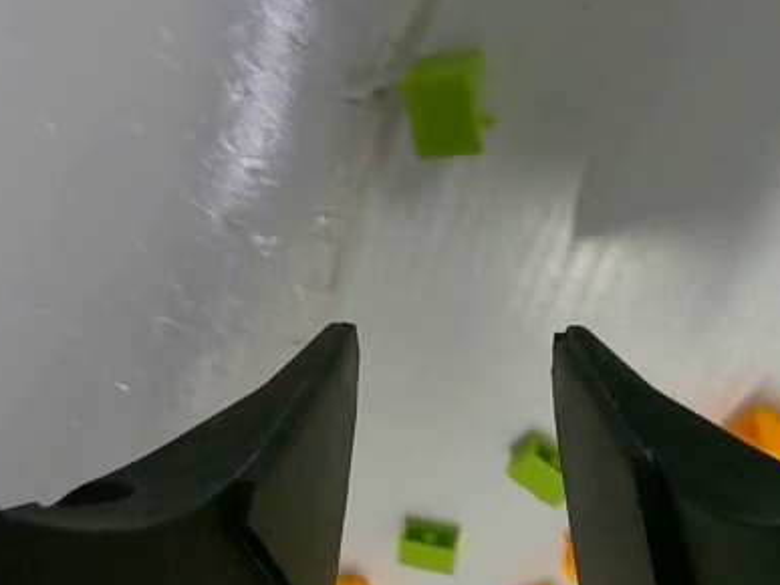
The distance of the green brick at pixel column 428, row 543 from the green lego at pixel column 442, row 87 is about 130 millimetres.
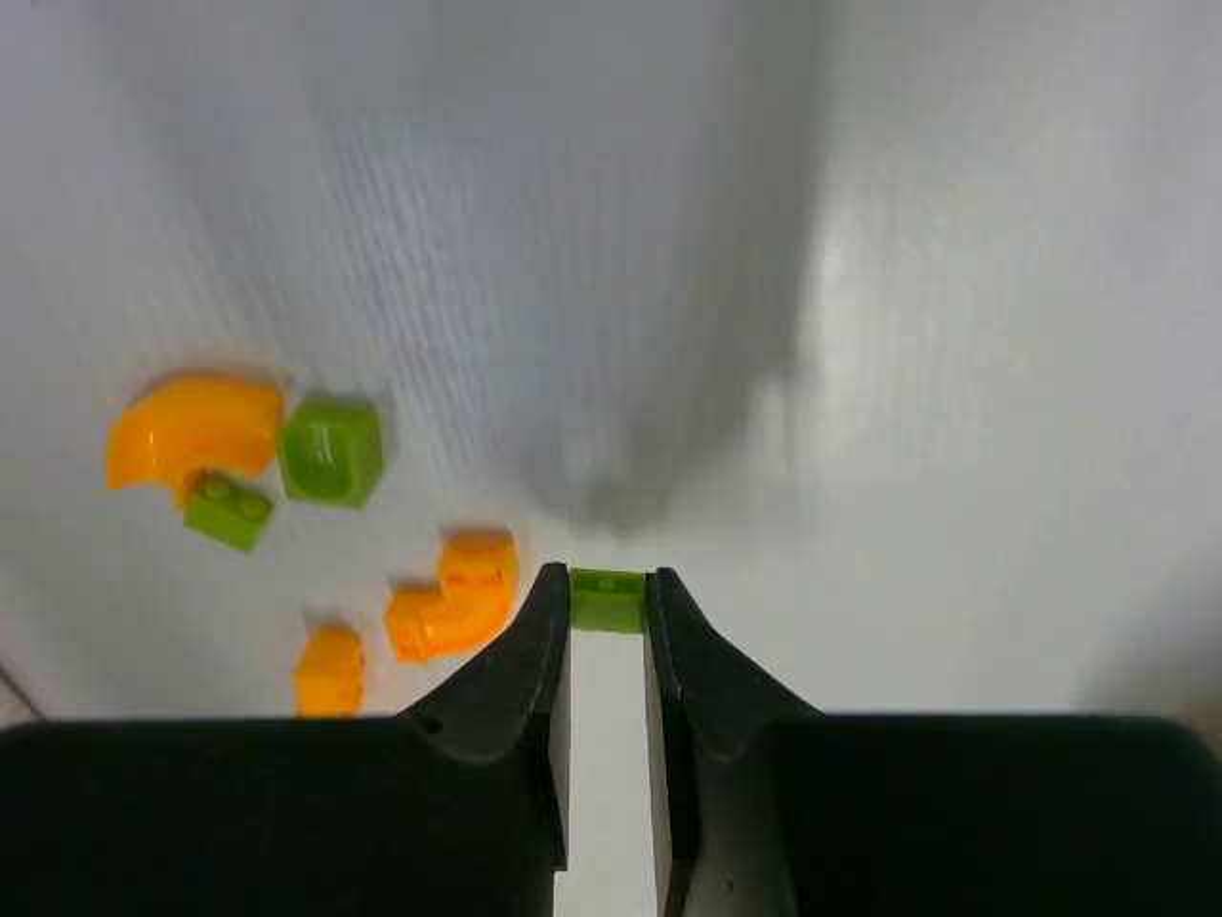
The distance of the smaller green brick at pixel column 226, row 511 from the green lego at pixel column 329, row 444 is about 35 millimetres.
